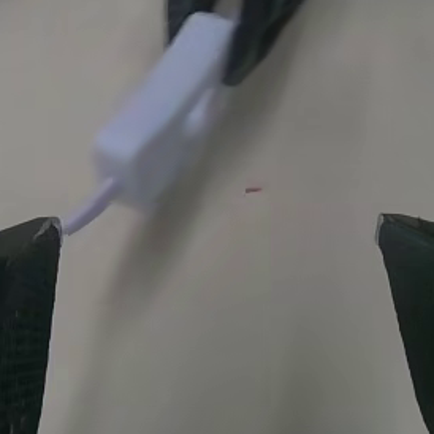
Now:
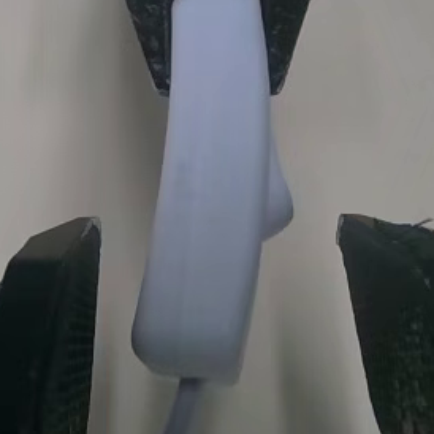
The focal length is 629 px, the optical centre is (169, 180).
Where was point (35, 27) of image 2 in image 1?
hidden
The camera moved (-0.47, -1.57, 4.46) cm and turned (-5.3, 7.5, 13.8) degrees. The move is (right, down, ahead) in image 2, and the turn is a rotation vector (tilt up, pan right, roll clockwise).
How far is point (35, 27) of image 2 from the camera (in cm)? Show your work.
Match in image 1: hidden, so can't triangulate
Depth ≈ 22.1 cm
